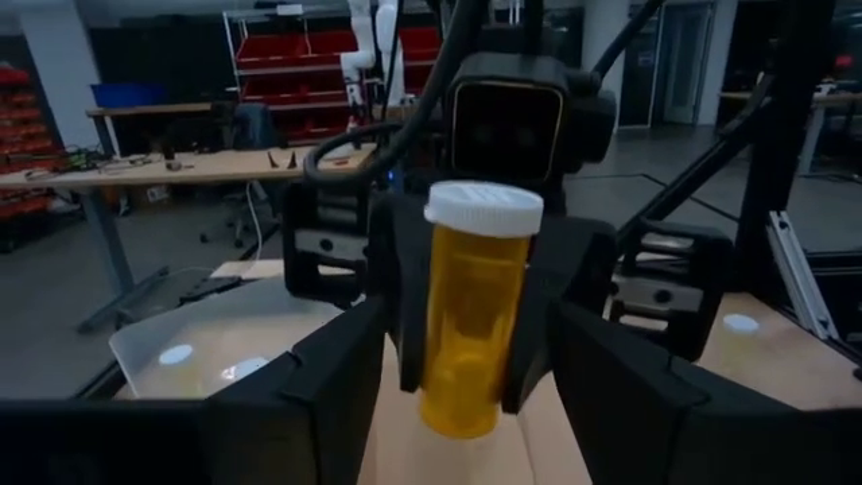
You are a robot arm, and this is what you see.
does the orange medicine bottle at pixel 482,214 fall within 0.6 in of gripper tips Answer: no
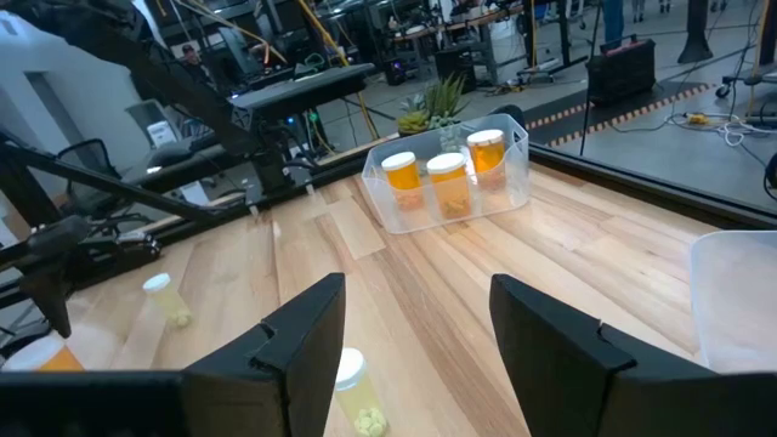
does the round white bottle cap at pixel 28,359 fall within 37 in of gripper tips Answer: yes
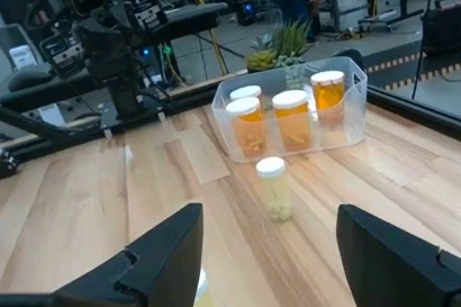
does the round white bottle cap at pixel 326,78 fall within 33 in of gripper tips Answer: yes
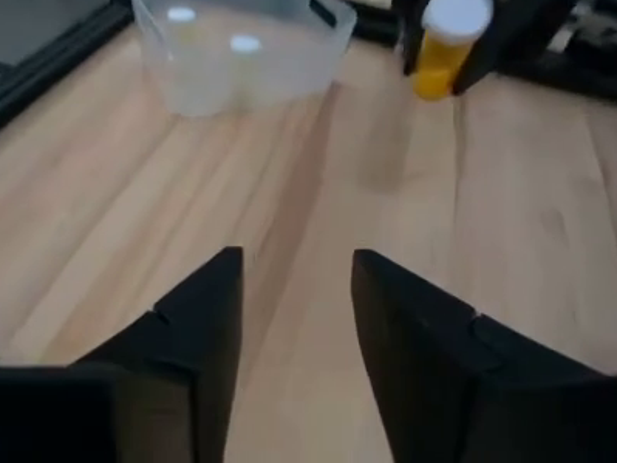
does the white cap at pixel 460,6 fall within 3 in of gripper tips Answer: no
